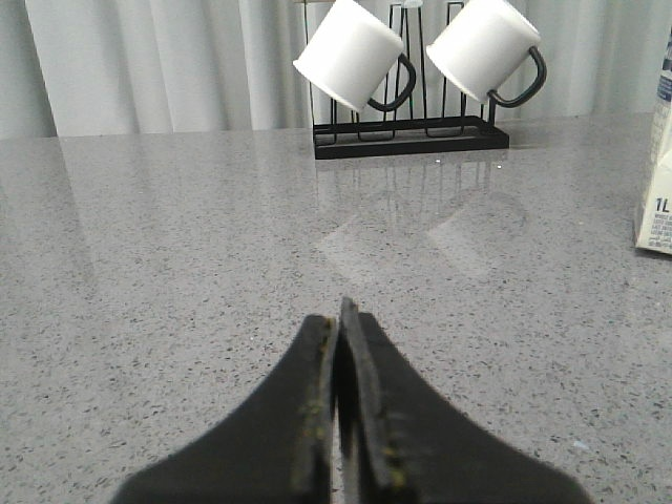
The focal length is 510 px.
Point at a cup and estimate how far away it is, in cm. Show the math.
Position in the image: (351, 53)
Edges: (316, 30), (408, 97)
Apparent size = sqrt((408 - 316)^2 + (97 - 30)^2) = 114 px
True size: about 12.5 cm
Distance from the camera = focal length * true size / apparent size = 510 * 12.5 / 114 = 55.9 cm
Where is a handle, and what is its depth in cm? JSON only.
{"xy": [530, 91], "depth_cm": 54.9}
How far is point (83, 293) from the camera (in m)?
0.330
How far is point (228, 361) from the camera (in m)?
0.257
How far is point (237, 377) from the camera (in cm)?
24.6
